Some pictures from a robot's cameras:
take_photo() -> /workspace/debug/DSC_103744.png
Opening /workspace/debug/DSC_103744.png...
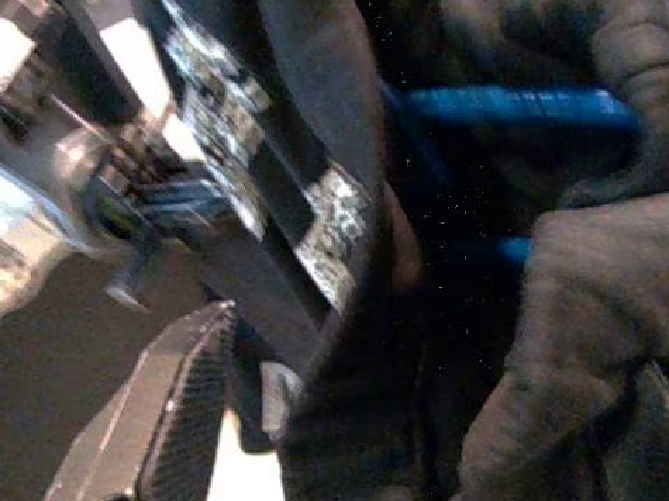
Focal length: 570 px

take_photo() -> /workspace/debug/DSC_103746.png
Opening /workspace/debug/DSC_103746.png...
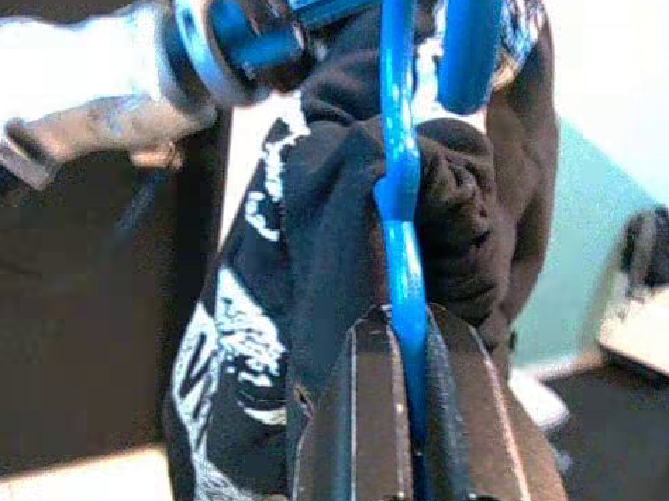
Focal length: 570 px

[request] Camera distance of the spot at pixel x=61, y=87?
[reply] ~0.266 metres
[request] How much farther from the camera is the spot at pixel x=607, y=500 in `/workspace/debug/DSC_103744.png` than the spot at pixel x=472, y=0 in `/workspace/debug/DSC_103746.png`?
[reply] 0.020 metres
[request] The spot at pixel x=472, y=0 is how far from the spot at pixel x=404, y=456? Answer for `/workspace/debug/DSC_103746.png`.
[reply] ~0.060 metres
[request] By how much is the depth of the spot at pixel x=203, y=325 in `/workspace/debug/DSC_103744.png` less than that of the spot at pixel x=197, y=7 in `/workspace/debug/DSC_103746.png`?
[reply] 0.137 metres
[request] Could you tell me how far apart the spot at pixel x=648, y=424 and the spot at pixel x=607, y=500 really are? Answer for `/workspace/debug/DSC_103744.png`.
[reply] ~0.025 metres
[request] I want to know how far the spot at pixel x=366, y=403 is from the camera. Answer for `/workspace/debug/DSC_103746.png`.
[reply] ~0.072 metres
